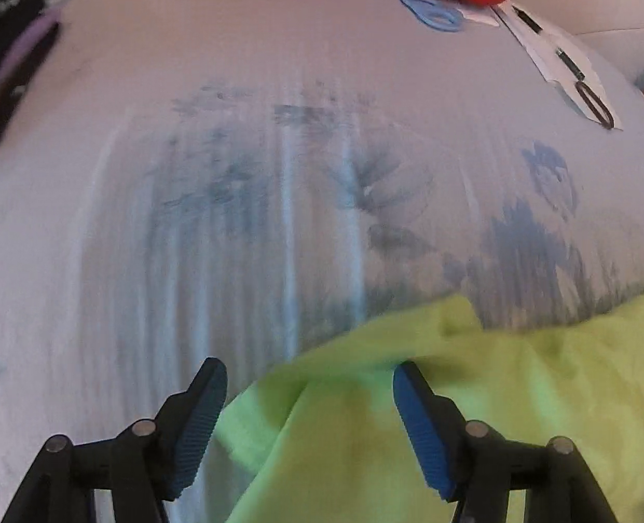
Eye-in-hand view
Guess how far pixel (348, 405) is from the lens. 0.137m
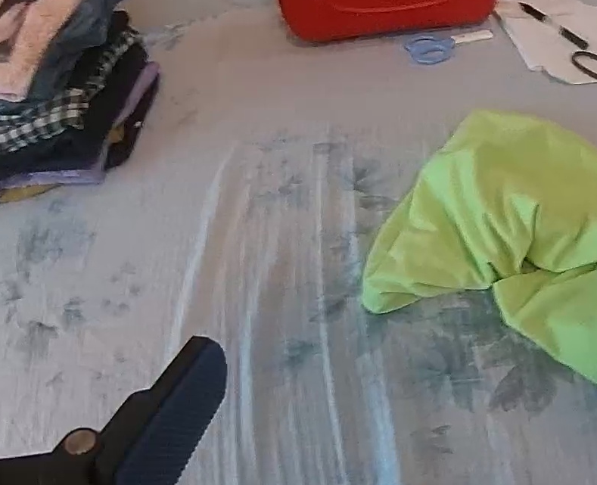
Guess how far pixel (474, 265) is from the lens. 0.380m
